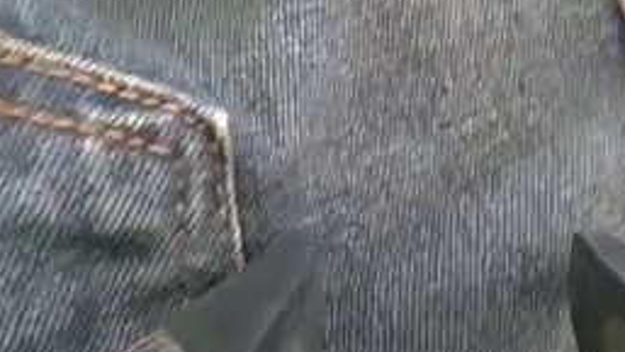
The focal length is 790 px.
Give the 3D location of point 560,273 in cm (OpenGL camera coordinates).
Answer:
(3.8, -1.5, -11.8)

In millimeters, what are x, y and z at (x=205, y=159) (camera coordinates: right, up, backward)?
(-14, 2, -104)

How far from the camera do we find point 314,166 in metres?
0.110

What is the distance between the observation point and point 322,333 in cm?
10.6

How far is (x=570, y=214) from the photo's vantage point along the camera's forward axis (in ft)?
0.388

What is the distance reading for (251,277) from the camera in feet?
0.295

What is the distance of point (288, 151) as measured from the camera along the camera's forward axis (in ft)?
0.358

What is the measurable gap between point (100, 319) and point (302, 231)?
2.8 centimetres

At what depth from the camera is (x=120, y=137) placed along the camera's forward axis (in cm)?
10.1

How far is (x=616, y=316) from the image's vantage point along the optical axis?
8.8 centimetres

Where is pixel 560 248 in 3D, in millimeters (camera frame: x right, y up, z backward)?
(38, -11, -118)

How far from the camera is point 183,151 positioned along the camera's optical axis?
103 mm

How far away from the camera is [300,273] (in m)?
0.092
